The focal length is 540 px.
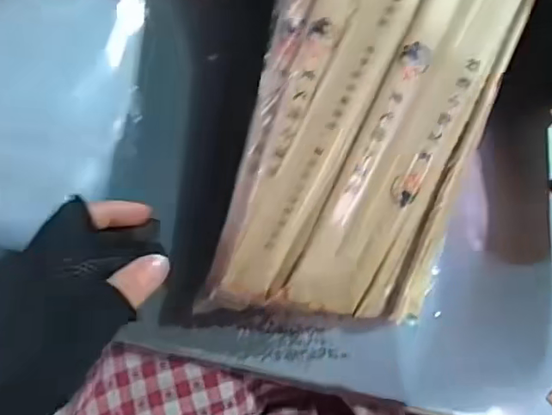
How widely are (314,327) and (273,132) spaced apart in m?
0.15

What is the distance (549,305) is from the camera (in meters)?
0.40

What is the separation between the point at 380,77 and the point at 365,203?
0.08 metres

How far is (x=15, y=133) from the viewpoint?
36.2 cm

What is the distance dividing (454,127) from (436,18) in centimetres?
6.6

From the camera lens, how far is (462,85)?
0.32 meters

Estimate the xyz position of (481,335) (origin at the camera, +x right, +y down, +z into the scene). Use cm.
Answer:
(15.7, 9.7, 40.7)

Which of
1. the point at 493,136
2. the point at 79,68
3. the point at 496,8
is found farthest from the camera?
the point at 493,136

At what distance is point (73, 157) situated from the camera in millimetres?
375

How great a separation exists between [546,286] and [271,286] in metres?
0.21

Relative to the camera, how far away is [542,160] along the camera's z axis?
0.40m

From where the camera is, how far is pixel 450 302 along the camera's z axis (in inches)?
16.02

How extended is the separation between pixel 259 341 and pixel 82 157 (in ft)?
0.57

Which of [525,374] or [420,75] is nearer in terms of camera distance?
[420,75]

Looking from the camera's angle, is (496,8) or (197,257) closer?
(496,8)

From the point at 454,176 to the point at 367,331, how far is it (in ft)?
0.42

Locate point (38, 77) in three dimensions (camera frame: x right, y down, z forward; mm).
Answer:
(-153, -84, 360)

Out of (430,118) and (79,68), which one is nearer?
(430,118)

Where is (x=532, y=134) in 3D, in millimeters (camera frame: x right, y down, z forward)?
(191, -54, 392)

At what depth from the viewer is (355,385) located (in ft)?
1.28

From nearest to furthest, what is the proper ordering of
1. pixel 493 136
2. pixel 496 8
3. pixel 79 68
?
pixel 496 8 → pixel 79 68 → pixel 493 136

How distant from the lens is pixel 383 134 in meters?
0.32

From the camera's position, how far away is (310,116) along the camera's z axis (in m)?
0.32
